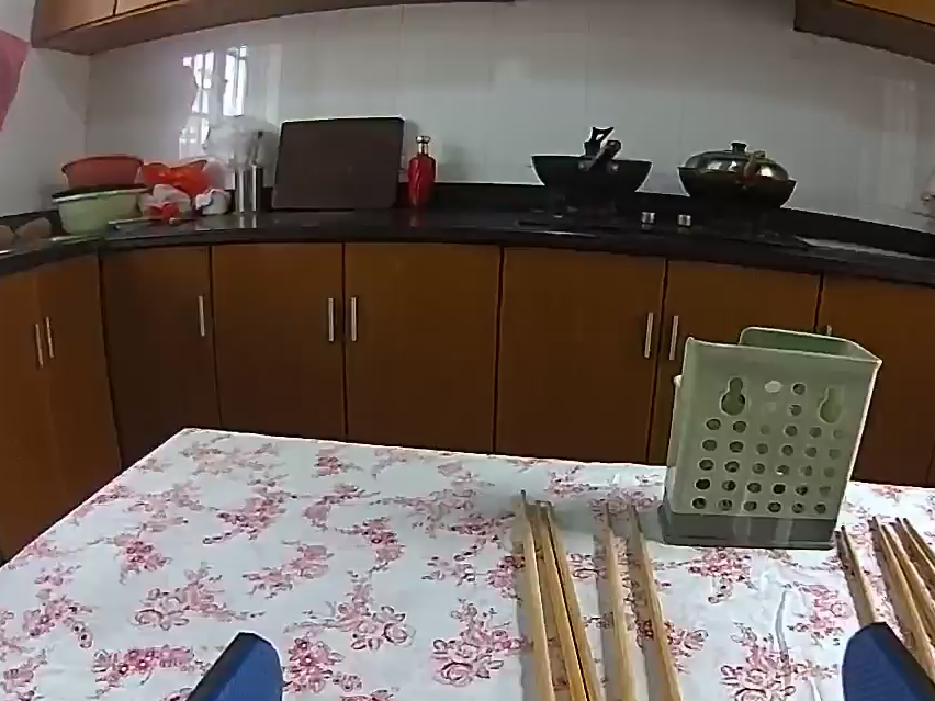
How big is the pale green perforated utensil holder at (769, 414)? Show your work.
True size: about 15.4 cm
Edges: (755, 546), (783, 330)
Size in the image = sqrt((783 - 755)^2 + (546 - 330)^2) = 218 px
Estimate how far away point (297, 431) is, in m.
1.649
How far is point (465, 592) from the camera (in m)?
0.386
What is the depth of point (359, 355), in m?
1.574
